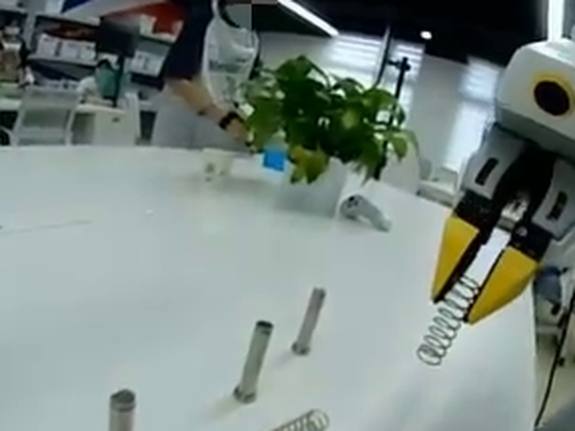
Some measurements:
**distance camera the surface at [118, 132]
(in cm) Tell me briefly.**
Close to 307.3 cm.

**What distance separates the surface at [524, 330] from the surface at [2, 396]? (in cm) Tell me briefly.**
Around 65.5 cm.

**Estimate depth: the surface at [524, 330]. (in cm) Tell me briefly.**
56.0 cm, roughly.

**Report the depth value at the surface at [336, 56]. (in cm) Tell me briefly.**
Estimated at 519.9 cm.

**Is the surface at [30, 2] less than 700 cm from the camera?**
yes

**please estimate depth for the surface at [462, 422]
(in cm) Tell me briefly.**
29.5 cm.

